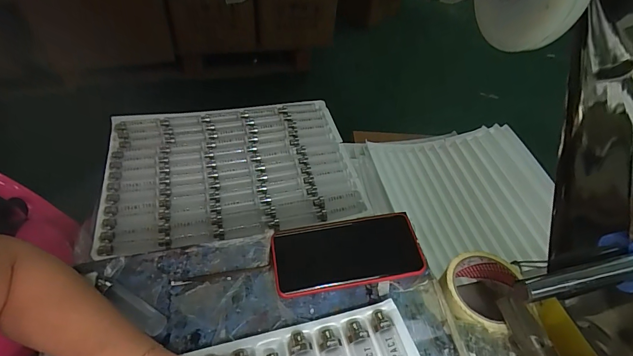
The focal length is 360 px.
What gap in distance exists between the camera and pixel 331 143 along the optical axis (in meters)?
0.771

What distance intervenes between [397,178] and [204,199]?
19.38 inches

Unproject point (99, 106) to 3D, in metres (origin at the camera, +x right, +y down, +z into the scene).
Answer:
(-1.020, -0.336, 1.710)

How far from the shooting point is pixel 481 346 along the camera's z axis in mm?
364

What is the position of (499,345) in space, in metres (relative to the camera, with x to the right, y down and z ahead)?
(0.185, 0.169, 0.367)

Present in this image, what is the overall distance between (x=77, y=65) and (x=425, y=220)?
1.598 meters

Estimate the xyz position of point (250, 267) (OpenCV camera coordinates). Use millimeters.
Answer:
(-72, 99, 403)

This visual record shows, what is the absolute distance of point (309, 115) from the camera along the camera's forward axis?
84.3cm

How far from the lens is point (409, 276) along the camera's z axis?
1.293 feet

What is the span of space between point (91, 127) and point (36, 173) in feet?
1.278

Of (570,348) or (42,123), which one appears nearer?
(570,348)

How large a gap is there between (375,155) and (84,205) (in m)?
1.719

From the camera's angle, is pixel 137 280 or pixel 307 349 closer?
pixel 307 349

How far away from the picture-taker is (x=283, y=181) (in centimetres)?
69.9

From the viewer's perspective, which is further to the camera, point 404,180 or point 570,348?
point 404,180

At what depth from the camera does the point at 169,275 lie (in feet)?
1.293

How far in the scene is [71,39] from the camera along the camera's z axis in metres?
1.507

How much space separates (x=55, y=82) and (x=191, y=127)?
1325mm

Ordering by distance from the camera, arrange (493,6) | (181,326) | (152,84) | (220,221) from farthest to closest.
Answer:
(152,84) > (220,221) > (181,326) > (493,6)

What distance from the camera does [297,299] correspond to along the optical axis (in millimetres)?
378

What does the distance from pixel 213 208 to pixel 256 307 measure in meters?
0.309

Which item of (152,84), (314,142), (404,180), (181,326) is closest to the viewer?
(181,326)

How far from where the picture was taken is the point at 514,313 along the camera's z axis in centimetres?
35.7
